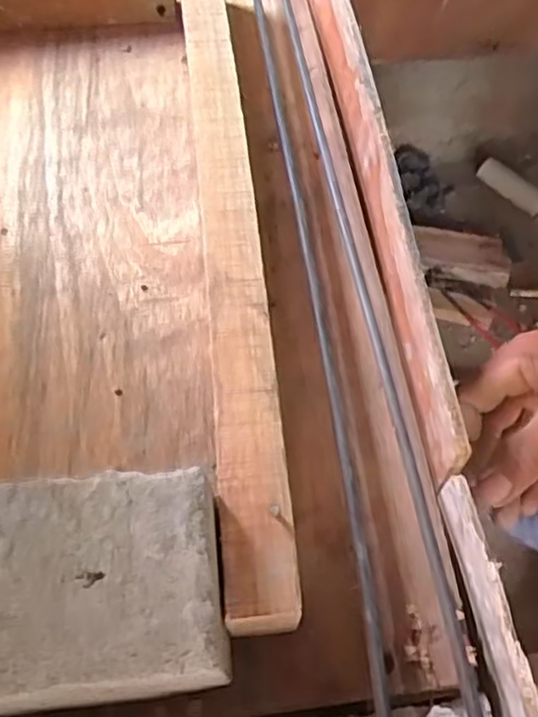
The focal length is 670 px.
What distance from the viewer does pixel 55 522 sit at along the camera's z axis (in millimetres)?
282

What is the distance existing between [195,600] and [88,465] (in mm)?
148

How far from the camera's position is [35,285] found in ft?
1.49

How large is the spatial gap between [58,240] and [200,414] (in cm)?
17.5

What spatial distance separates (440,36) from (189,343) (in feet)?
1.80

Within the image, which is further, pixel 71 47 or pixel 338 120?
pixel 71 47

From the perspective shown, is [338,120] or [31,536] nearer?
[31,536]

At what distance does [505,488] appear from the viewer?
0.35 metres

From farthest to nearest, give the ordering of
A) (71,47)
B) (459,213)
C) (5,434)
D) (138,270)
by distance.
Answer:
(459,213), (71,47), (138,270), (5,434)

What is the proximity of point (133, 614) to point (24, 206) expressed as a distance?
33.3 centimetres

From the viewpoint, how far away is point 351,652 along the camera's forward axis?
321 mm

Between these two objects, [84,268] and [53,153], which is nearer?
[84,268]

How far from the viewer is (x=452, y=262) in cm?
154.0

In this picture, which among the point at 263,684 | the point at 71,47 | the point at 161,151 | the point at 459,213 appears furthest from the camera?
the point at 459,213

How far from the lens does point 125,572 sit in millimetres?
271

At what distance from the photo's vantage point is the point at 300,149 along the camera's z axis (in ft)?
1.66

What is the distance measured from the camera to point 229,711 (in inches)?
12.31

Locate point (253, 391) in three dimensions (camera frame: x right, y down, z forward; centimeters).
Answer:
(-0.8, 1.7, 34.2)

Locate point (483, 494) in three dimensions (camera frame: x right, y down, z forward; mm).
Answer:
(114, 73, 355)

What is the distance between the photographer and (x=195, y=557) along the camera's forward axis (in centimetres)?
27.4

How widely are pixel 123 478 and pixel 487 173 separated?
1560 millimetres

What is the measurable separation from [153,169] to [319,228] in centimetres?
14.3

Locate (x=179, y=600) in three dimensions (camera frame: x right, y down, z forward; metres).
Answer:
(-0.035, 0.095, 0.264)
